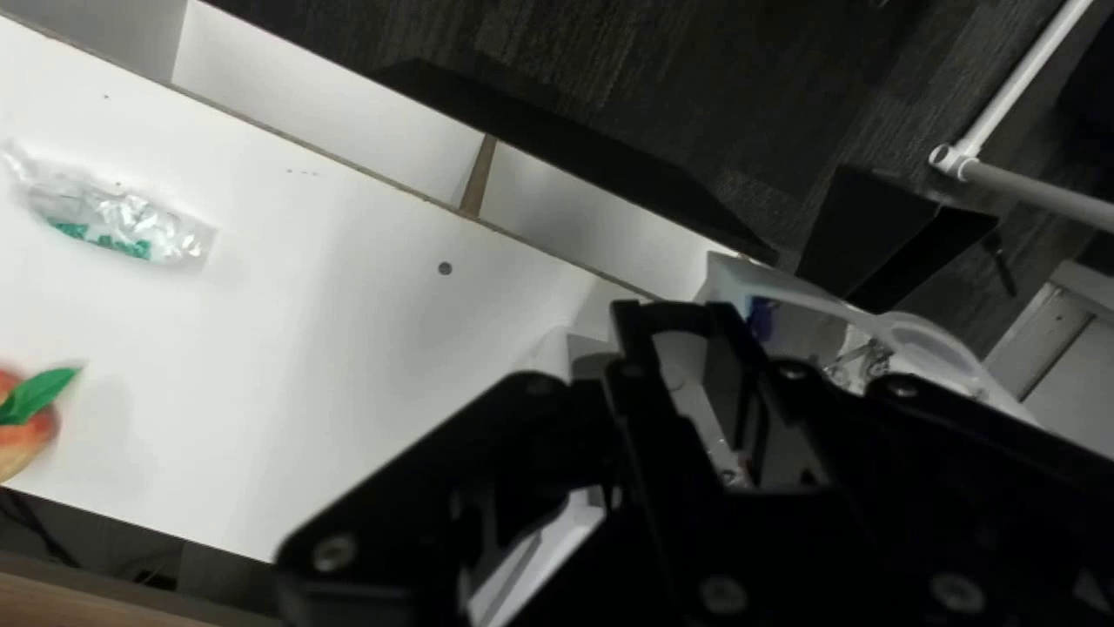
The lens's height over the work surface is 0.357m.
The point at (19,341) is 0.000m above the work surface.
